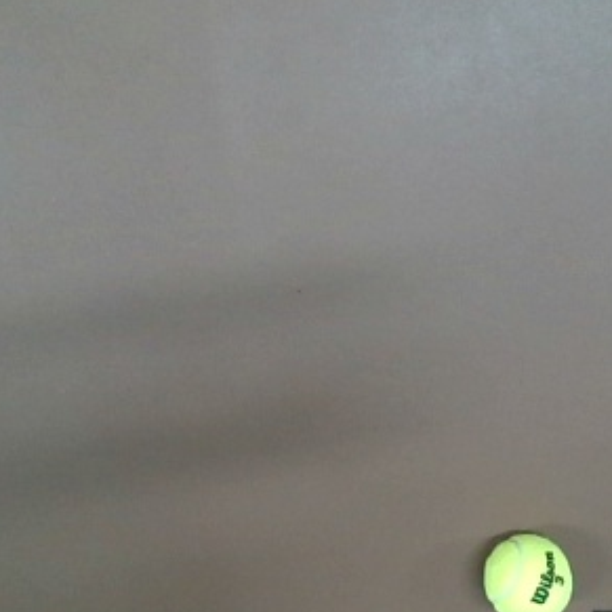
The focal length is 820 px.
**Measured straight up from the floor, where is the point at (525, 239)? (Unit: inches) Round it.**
0 inches

